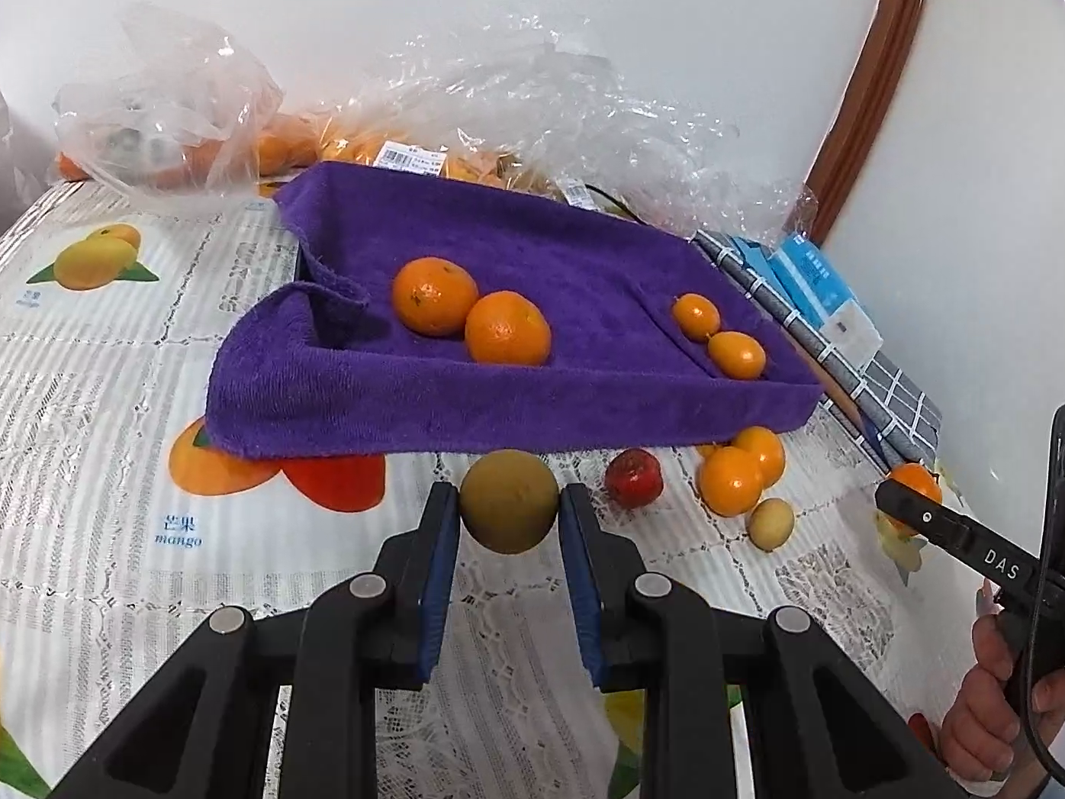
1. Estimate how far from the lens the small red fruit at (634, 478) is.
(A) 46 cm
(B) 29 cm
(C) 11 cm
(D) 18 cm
(D) 18 cm
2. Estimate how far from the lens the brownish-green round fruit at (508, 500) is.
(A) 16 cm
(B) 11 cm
(B) 11 cm
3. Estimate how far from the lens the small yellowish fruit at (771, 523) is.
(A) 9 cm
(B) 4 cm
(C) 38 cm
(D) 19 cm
(D) 19 cm
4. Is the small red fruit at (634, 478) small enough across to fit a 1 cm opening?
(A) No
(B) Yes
(A) No
